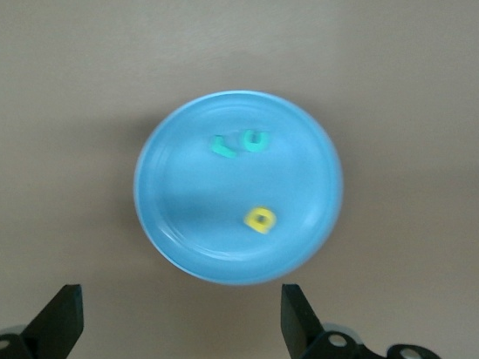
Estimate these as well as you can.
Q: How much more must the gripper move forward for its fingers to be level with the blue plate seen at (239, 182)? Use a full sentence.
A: In the pointing direction, the distance still to close between the jaws and the blue plate seen at (239, 182) is 18.6 cm.
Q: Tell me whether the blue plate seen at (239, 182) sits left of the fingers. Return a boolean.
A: False
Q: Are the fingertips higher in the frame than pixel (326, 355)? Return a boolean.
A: True.
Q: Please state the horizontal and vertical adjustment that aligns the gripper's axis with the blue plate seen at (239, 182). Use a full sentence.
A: It's 4.6 cm right and 2.7 cm up in the gripper's frame.
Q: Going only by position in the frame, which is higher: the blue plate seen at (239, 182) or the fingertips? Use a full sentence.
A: The blue plate seen at (239, 182) is higher in the frame.
